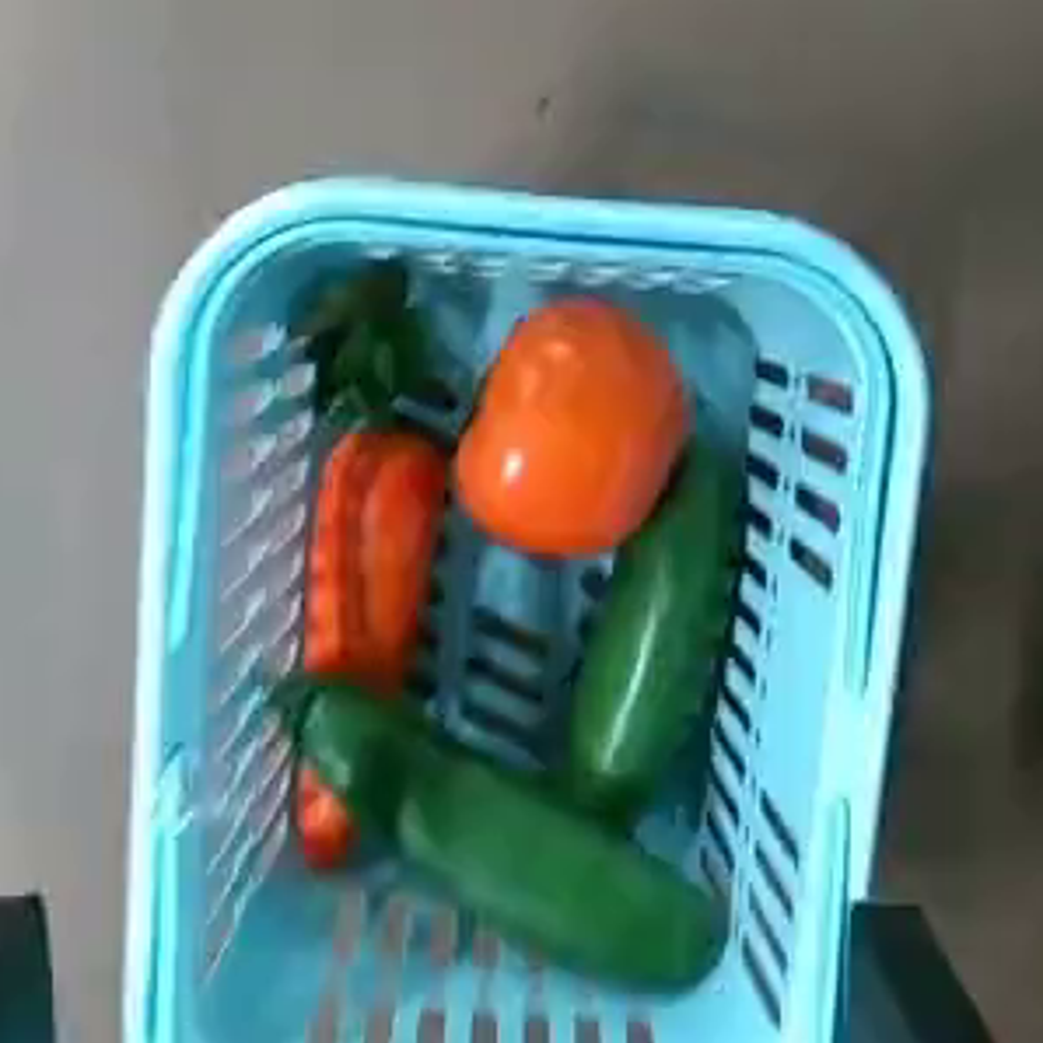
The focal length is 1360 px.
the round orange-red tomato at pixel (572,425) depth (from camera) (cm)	41.9
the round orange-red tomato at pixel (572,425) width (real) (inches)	2.7
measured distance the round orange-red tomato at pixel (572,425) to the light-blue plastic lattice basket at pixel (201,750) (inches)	5.7
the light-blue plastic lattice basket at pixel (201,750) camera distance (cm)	37.6
